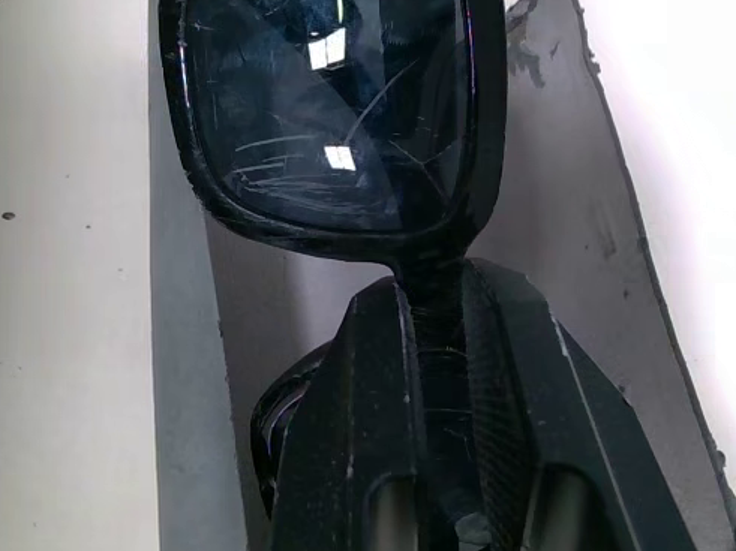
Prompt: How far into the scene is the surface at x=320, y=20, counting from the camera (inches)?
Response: 3.6 in

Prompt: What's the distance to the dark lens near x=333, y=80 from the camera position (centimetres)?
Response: 9.4 cm

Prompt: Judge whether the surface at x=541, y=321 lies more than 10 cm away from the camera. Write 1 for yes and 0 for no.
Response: 0

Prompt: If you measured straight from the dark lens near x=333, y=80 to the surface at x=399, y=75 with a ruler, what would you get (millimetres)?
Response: 11 mm

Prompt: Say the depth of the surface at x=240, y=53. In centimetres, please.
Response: 9.3 cm

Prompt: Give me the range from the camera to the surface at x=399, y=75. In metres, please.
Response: 0.093 m

